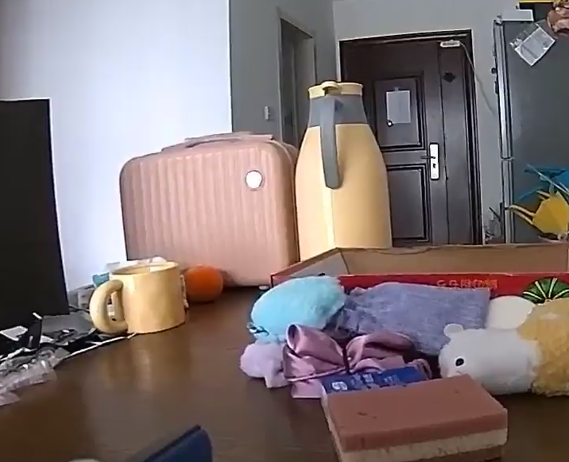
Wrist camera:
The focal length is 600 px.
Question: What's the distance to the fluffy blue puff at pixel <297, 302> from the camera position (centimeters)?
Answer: 50.5 centimeters

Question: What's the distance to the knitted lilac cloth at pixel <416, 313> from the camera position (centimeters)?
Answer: 49.9 centimeters

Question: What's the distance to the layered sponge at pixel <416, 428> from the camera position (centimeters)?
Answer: 31.1 centimeters

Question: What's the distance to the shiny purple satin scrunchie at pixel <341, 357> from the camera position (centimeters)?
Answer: 45.7 centimeters

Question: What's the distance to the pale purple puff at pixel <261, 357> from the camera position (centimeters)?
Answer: 50.4 centimeters

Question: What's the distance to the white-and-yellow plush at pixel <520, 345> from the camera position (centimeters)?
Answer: 39.8 centimeters

